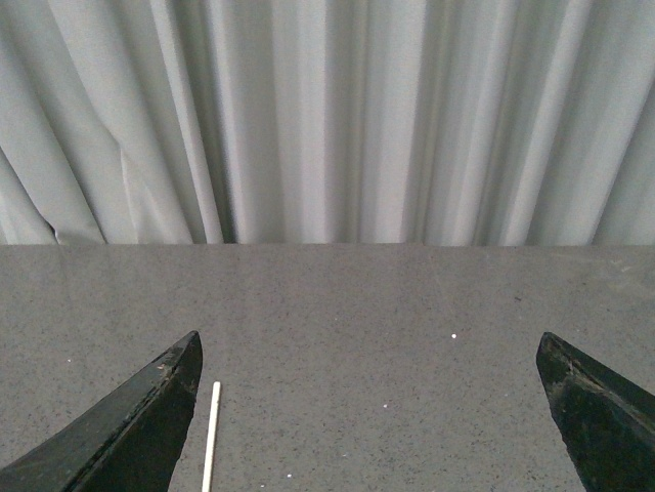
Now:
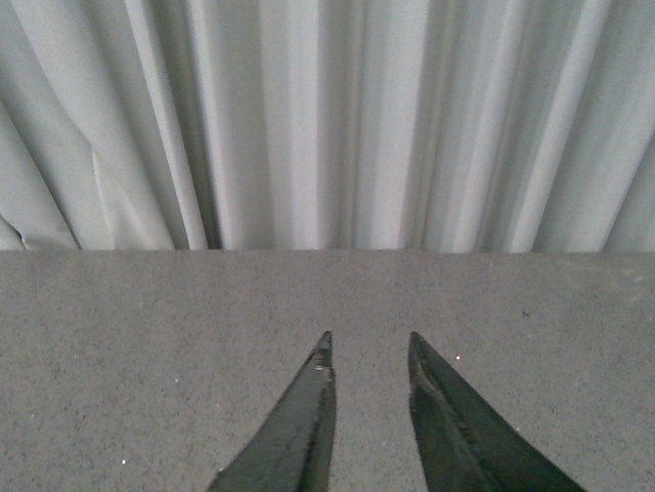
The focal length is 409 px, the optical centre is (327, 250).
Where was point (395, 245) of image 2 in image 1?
[398, 239]
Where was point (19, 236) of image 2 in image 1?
[53, 231]
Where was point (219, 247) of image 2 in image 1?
[234, 241]
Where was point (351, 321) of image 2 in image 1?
[356, 304]
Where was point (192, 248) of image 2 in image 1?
[209, 242]
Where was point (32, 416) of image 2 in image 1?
[73, 382]
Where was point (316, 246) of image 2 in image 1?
[324, 240]
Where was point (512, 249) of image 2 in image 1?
[507, 242]
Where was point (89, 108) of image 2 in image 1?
[120, 112]
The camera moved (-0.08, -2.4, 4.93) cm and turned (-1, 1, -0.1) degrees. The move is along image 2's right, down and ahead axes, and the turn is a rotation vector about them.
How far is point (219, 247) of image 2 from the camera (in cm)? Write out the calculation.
Same point in image 1: (234, 241)
Lens distortion: small
Without the rotation = (234, 241) rotated by (1, -1, 0.1) degrees = (226, 234)
Parallax in y = 234 - 247 = -13 px
Pixels from centre = 234 - 250 = -16 px
Depth = (focal length × move down - pixels from centre × move ahead) / parallax = (409 × (-2.4) - (-16) × 4.93) / (-13) = (-981.6 - (-78.88)) / (-13) = -902.72 / (-13) = 69.4 cm
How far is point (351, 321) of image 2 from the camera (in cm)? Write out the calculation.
Same point in image 1: (356, 304)
Lens distortion: small
Without the rotation = (356, 304) rotated by (1, -1, 0.1) degrees = (349, 297)
Parallax in y = 297 - 321 = -24 px
Pixels from centre = 297 - 250 = 47 px
Depth = (focal length × move down - pixels from centre × move ahead) / parallax = (409 × (-2.4) - 47 × 4.93) / (-24) = (-981.6 - 231.71) / (-24) = -1213.31 / (-24) = 50.6 cm
